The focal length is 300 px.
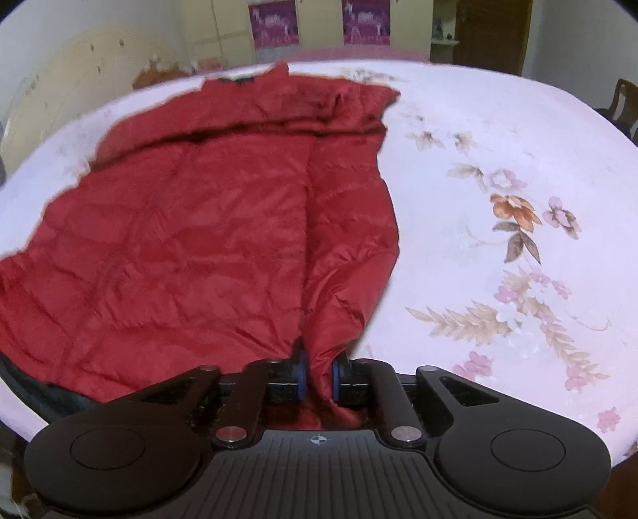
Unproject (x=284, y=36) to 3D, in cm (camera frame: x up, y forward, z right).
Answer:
(194.2, 182.9, -30.1)

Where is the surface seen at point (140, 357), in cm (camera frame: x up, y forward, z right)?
(-5.1, 15.3, -11.2)

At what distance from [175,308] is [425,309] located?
163mm

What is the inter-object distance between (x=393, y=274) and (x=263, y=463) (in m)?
0.17

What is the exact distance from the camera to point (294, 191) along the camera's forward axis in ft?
0.79

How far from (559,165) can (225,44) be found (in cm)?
265.5

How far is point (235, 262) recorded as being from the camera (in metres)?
0.20

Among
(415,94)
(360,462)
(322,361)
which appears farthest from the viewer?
(415,94)

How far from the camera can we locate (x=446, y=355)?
0.16m

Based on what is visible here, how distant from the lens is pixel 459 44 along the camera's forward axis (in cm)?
197.4

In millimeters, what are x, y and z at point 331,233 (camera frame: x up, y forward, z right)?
(29, 203, 6)

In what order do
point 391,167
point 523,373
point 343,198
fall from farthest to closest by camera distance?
1. point 391,167
2. point 343,198
3. point 523,373

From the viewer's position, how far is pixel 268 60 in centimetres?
200.8

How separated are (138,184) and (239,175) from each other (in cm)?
12.7

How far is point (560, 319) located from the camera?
16.6cm

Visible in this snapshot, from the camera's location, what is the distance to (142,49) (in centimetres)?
126.9

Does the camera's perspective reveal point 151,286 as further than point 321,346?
Yes

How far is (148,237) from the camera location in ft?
0.72

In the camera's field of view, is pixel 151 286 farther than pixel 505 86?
No

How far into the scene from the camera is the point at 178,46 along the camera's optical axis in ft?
5.37

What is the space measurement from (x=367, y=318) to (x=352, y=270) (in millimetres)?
42

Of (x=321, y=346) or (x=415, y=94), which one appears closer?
(x=321, y=346)

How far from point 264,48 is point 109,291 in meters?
2.59
